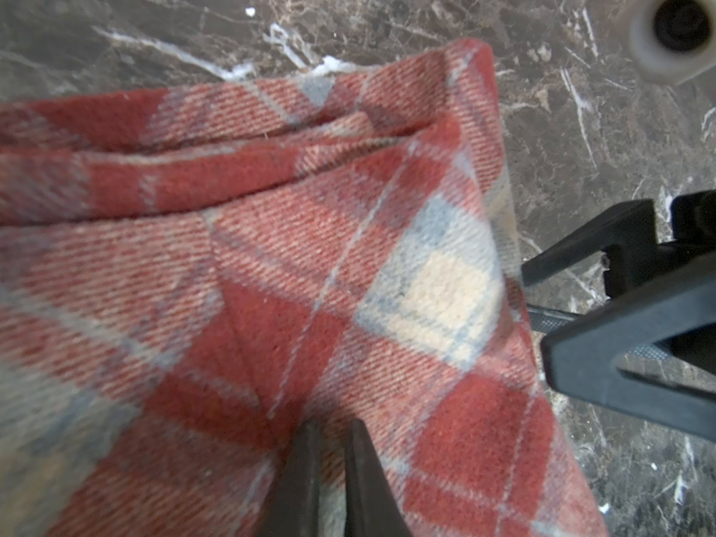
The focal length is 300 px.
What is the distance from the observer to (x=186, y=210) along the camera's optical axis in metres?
0.081

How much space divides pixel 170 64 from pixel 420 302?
0.396 feet

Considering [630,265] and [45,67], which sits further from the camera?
[630,265]

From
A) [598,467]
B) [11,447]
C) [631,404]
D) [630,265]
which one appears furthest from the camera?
[598,467]

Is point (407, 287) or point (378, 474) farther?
point (407, 287)

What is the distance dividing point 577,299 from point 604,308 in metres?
0.127

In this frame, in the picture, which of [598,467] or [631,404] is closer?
[631,404]

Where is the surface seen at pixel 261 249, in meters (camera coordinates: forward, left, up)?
(0.086, 0.029, 0.005)

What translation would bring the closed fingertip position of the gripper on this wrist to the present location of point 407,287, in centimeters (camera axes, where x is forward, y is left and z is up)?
(0.8, -2.5, 4.5)

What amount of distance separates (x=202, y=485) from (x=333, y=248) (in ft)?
0.235

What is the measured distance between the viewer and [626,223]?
0.472ft

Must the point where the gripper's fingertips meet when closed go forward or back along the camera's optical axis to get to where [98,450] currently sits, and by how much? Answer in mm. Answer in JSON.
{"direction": "back", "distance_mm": 24}

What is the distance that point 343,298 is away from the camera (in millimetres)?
95

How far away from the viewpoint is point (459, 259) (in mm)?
107

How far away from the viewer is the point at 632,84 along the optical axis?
0.270 metres

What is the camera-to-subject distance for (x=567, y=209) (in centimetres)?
20.4

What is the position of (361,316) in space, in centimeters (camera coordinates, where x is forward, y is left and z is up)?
(9.7, -0.1, -1.4)

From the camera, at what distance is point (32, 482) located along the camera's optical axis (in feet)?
0.211

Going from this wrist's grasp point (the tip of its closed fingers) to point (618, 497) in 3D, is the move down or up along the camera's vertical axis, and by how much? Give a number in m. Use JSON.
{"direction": "down", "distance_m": 0.071}

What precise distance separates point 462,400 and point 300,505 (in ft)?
0.228

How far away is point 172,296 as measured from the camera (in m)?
0.078

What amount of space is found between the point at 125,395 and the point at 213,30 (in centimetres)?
12.5

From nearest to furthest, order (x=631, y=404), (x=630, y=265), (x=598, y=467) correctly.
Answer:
1. (x=631, y=404)
2. (x=630, y=265)
3. (x=598, y=467)

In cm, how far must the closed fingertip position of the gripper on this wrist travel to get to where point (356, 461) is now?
2.1

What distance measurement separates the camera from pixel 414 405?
0.103 metres

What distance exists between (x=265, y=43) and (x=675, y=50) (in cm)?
15.2

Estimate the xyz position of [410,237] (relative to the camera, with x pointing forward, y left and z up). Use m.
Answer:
(0.102, -0.017, 0.010)
